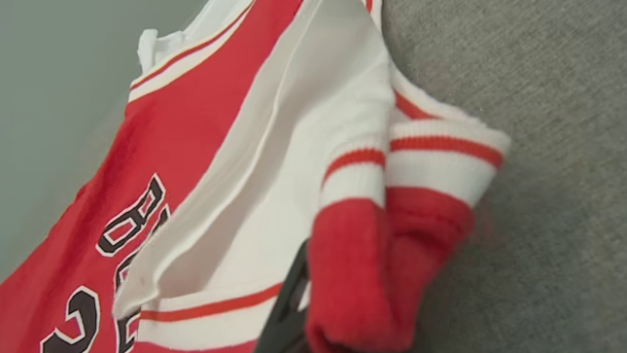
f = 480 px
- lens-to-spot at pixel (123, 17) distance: 0.672 m
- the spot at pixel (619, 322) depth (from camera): 0.095 m
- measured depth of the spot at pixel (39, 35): 0.667 m
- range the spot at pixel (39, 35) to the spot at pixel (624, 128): 0.737 m
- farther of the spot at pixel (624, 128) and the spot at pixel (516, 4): the spot at pixel (516, 4)
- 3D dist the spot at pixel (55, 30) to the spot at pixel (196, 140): 0.552 m
